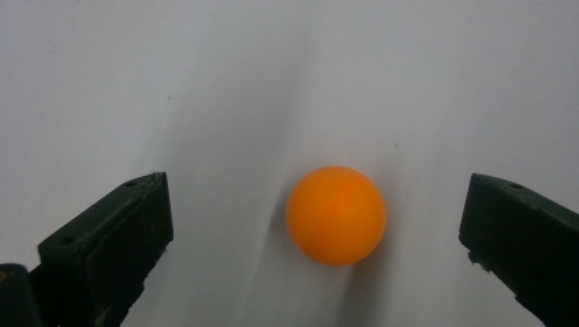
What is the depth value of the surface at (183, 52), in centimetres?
17.7
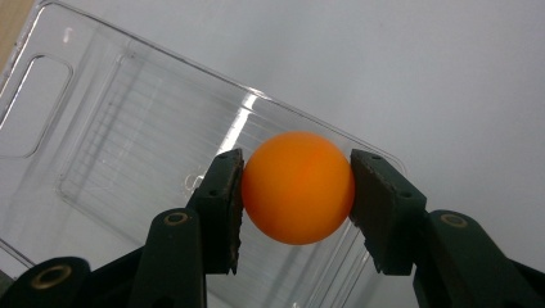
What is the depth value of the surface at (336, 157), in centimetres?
8.4
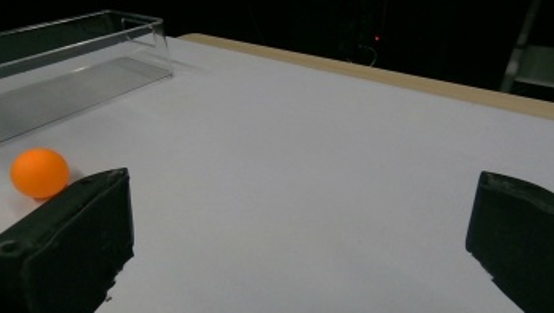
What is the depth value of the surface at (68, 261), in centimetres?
6.1
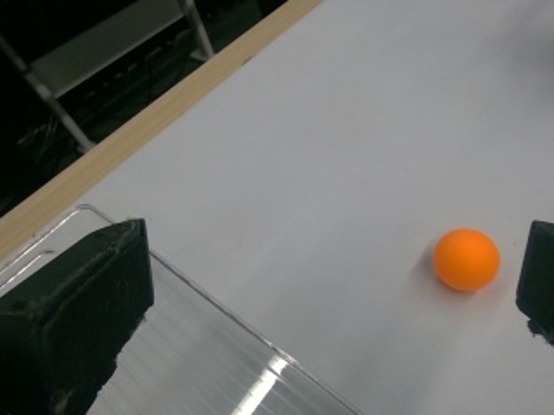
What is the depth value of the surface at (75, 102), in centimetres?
194.3
